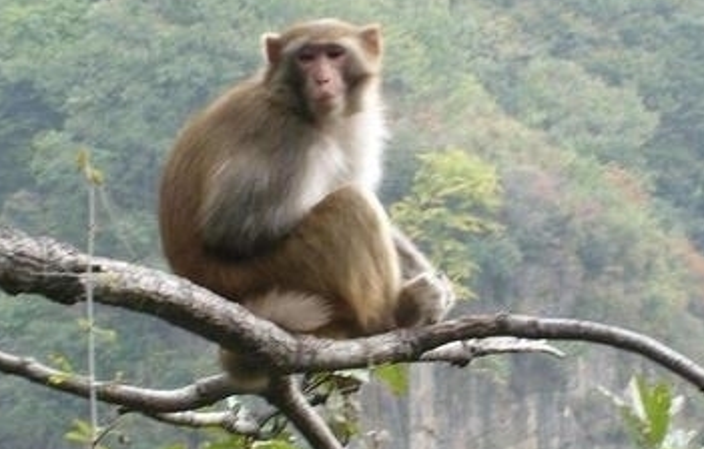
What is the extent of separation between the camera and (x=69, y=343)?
32925mm

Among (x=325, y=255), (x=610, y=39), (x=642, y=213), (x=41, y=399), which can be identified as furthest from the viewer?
(x=610, y=39)

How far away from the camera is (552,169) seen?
41.3 metres

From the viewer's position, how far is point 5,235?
2097mm

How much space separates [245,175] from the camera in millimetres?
4050

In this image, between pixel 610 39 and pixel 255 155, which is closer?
pixel 255 155

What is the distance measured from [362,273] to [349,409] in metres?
0.57

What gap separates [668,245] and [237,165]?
125ft

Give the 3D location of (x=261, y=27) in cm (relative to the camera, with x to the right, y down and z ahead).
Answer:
(-199, -436, 4374)

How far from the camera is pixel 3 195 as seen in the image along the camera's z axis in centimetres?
4006

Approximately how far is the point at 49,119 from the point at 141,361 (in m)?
9.48

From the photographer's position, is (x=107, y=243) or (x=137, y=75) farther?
(x=137, y=75)

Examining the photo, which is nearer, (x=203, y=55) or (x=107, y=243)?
(x=107, y=243)

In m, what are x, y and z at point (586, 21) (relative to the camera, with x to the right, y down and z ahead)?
(5.91, -5.13, 50.13)

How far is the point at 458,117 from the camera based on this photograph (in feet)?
138

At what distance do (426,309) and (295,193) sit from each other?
1.22ft

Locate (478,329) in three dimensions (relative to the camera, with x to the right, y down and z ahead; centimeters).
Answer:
(18, 15, 287)

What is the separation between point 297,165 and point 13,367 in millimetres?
1579

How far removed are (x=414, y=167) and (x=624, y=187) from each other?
638 cm

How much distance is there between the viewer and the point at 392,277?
3996mm

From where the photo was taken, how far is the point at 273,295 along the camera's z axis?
3964 millimetres

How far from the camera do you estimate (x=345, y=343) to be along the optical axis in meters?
3.11

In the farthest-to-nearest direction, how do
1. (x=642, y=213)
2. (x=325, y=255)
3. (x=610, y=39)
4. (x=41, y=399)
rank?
(x=610, y=39), (x=642, y=213), (x=41, y=399), (x=325, y=255)
